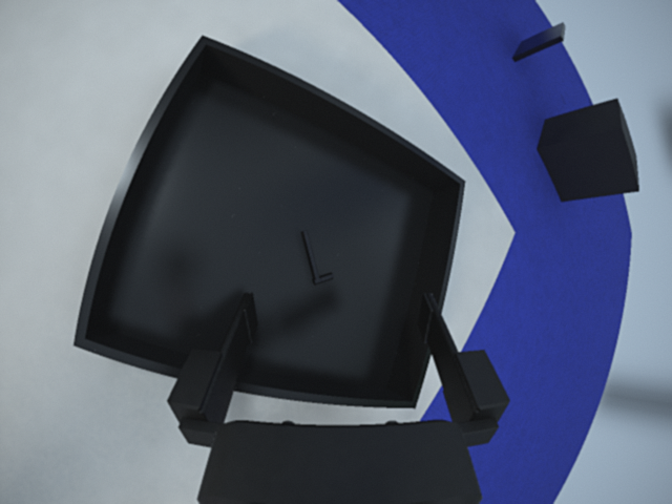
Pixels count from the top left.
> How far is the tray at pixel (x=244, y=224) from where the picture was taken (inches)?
7.4
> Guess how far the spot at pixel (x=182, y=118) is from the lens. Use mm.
170
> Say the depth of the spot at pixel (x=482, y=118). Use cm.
137.7
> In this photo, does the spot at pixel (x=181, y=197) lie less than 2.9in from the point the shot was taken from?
No
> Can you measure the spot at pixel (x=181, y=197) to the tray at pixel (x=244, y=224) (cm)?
4.3
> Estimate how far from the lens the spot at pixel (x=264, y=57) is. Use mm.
199
